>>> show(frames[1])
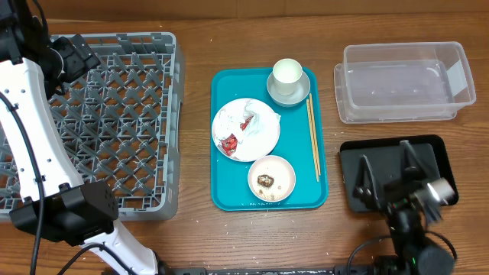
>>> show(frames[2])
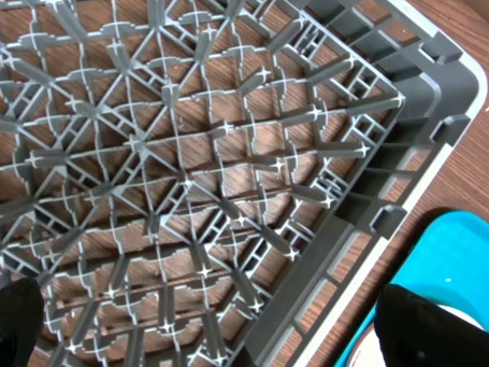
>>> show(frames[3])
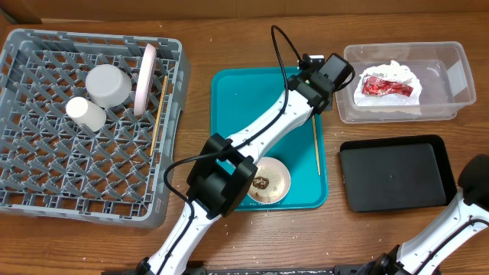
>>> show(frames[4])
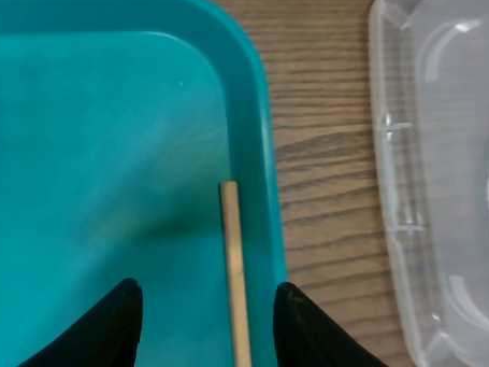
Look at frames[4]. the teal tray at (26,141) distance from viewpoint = 152 mm
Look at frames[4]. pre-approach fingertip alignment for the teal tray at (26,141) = Left: 80 mm, up: 18 mm
